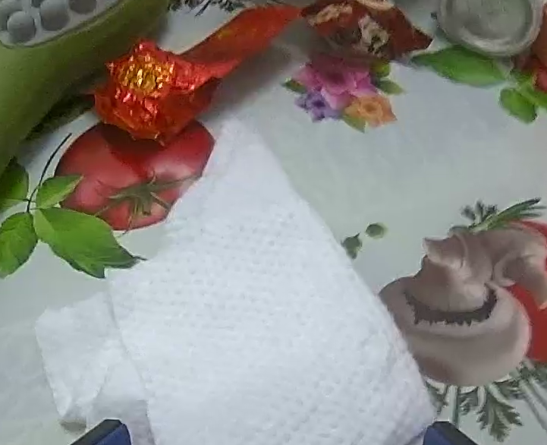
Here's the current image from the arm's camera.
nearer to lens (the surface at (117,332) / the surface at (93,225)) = the surface at (117,332)
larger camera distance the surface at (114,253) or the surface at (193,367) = the surface at (114,253)
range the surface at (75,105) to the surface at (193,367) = 15.2 cm
